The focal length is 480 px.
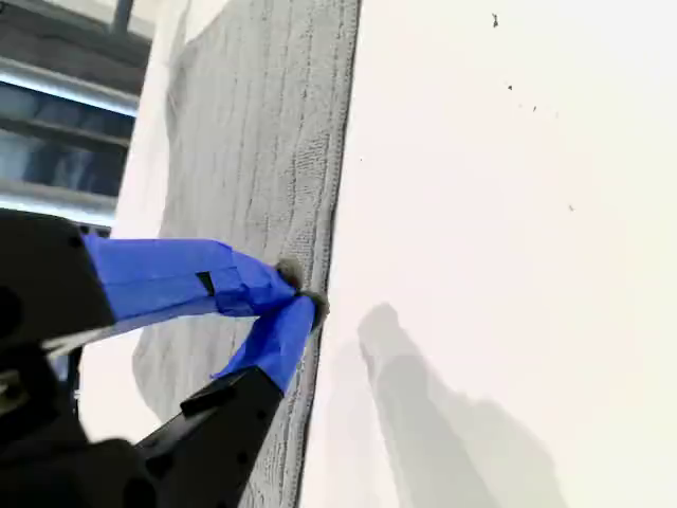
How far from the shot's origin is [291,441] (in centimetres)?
17.7

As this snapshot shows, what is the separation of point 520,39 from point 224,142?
0.21m

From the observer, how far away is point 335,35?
7.21 inches

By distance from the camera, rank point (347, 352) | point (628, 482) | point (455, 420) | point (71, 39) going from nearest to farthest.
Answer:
point (628, 482), point (455, 420), point (347, 352), point (71, 39)

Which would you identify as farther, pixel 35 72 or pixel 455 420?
pixel 35 72

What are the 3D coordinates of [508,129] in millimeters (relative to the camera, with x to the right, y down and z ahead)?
(39, -29, 113)

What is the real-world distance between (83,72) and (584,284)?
74.40 inches

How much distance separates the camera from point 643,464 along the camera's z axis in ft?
0.26

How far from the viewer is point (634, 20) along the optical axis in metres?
0.09

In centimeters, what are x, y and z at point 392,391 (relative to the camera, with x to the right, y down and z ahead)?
(1.4, 3.9, 13.5)

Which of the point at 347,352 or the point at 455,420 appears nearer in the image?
the point at 455,420

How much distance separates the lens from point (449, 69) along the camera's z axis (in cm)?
13.2

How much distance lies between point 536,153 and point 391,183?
0.05 metres

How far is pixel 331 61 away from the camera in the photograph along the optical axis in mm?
184

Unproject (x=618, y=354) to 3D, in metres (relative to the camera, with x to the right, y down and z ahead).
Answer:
(0.049, 0.018, 0.086)

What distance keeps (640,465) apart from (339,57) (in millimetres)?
155

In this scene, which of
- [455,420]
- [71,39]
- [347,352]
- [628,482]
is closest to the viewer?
[628,482]

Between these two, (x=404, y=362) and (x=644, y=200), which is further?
(x=404, y=362)

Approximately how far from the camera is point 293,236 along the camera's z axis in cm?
19.2

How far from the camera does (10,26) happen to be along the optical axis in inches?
57.72

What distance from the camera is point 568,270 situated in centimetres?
9.6

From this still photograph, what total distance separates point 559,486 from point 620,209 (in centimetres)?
5.4

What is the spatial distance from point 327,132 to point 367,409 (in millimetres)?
100
